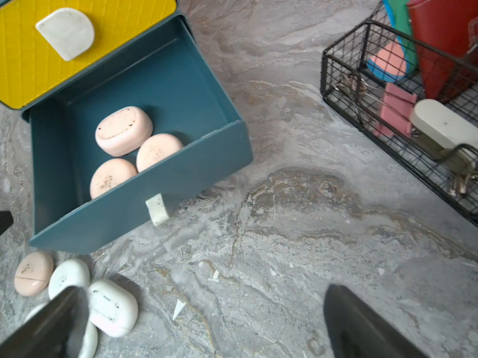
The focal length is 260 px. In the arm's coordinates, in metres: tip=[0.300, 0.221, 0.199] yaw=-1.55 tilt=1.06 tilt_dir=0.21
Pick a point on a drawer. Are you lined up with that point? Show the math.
Drawer: pixel (157, 76)
Where the gripper would land if lowered vertically: (270, 316)
Offset right in the image ≈ -0.098 m
Offset up in the image ≈ 0.235 m
Image right, in the arm's axes = (cos(yaw), sin(yaw)) = (cos(-1.55), sin(-1.55)) = (0.021, -1.000)
Image up, in the arm's axes = (-sin(yaw), cos(yaw)) = (1.000, 0.021)
Move = offset right × image right + offset up × image up = -0.098 × (0.021, -1.000) + 0.235 × (1.000, 0.021) = (0.233, 0.103) m
Target = tip + move = (0.300, 0.221) + (0.233, 0.103) = (0.533, 0.324) m
Length of the move = √(0.233² + 0.103²) = 0.255 m
Lined up (within 0.02 m)? 0.255 ≥ 0.02, so no
